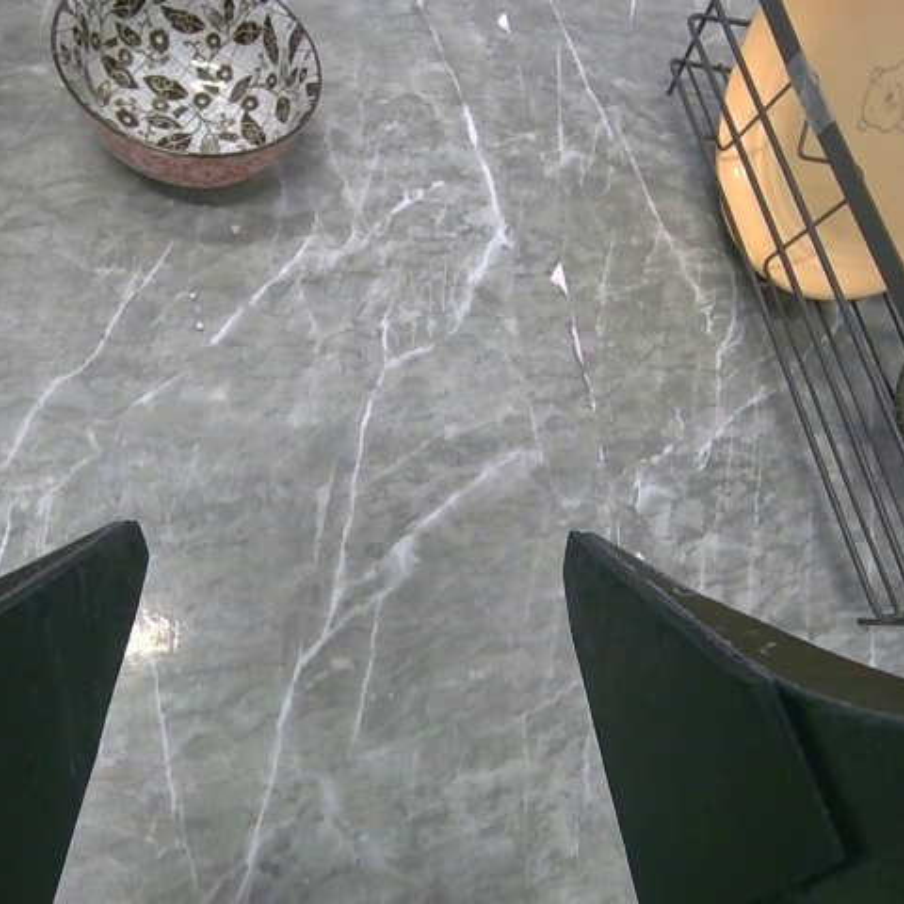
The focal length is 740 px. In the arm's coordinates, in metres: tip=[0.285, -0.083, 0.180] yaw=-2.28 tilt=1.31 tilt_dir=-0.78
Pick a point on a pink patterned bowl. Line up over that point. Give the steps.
Pink patterned bowl: at (198, 93)
Where the gripper would land: (252, 662)
Error right in the picture ≈ -0.054 m
Error up in the picture ≈ 0.278 m
Picture right, in the arm's axes = (cos(yaw), sin(yaw)) = (cos(-2.28), sin(-2.28)) = (-0.651, -0.759)
Picture up, in the arm's axes = (-sin(yaw), cos(yaw)) = (0.759, -0.651)
Move = error right × picture right + error up × picture up = -0.054 × (-0.651, -0.759) + 0.278 × (0.759, -0.651) = (0.246, -0.140) m
Target = tip + move = (0.285, -0.083) + (0.246, -0.140) = (0.531, -0.223) m
Length of the move = √(0.246² + (-0.140)²) = 0.283 m
Lined up already (within 0.02 m)? 0.283 ≥ 0.02, so no
